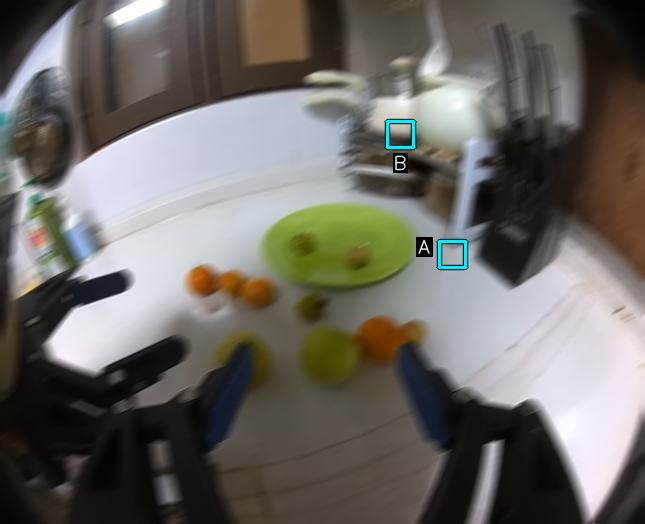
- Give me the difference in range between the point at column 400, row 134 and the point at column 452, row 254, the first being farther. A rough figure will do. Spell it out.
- seven centimetres
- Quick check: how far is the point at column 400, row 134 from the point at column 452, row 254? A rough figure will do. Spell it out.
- twenty-six centimetres
